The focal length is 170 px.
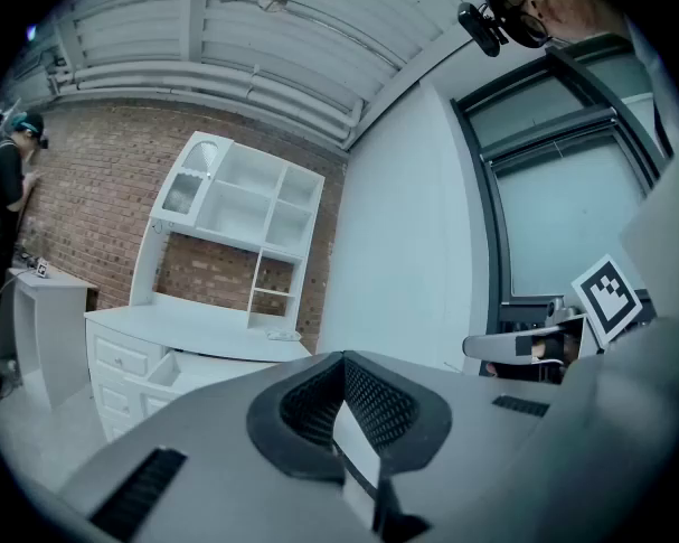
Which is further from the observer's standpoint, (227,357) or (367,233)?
(367,233)

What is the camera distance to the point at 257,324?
1026 mm

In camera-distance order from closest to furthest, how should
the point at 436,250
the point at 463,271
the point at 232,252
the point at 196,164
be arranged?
the point at 463,271, the point at 436,250, the point at 196,164, the point at 232,252

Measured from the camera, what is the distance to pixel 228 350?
1.760 feet

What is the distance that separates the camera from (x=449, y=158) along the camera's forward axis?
0.62 m

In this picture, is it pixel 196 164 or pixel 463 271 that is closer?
pixel 463 271

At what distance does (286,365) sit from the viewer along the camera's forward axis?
0.283 ft

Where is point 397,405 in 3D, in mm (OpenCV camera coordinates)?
(26, 59, 61)

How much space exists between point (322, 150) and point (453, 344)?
74.85 inches

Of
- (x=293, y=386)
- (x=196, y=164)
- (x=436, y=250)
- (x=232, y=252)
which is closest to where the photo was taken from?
(x=293, y=386)

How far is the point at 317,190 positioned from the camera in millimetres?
1176

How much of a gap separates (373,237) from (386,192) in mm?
309

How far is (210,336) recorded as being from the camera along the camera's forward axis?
61.2 centimetres

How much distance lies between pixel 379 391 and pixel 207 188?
3.798 feet

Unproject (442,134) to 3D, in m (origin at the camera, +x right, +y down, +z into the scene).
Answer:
(0.535, -0.709, 0.658)

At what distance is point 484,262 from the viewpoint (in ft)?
1.92

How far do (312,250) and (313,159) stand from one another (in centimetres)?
91.4

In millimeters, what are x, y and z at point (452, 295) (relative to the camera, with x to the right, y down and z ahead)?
(400, 83, 533)

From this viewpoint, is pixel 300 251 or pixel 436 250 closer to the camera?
pixel 436 250

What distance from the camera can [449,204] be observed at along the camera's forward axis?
60.6 centimetres

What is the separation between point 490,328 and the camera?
0.55m

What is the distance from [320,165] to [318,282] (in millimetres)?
1144

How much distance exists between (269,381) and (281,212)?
1232mm
